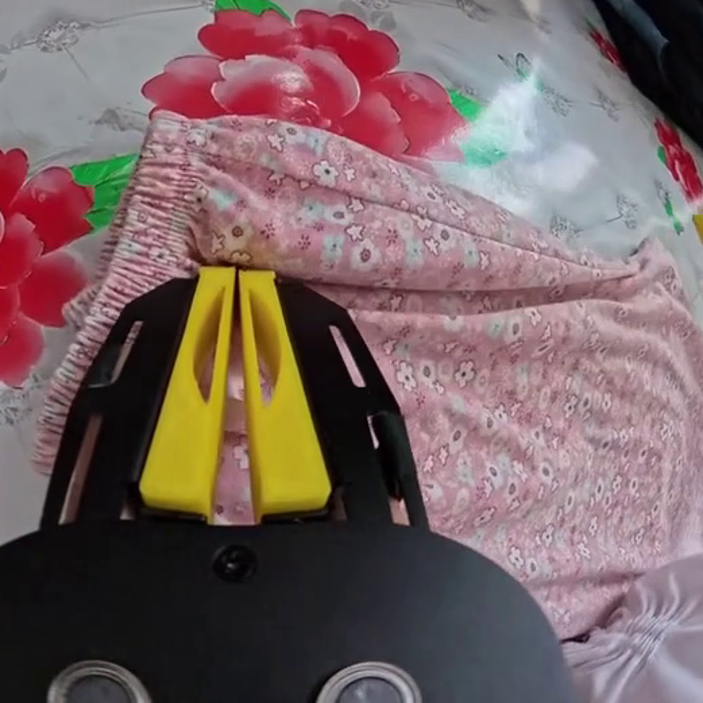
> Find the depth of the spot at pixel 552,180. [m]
Estimated at 0.268 meters.
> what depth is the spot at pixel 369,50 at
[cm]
It's 21.7 centimeters away.
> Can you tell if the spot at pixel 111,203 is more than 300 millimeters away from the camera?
No
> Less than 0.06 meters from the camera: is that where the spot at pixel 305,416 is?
No
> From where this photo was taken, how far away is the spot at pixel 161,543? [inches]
Maybe 2.0 inches.
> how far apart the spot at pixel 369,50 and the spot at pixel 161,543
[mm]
They're about 296 millimeters apart.
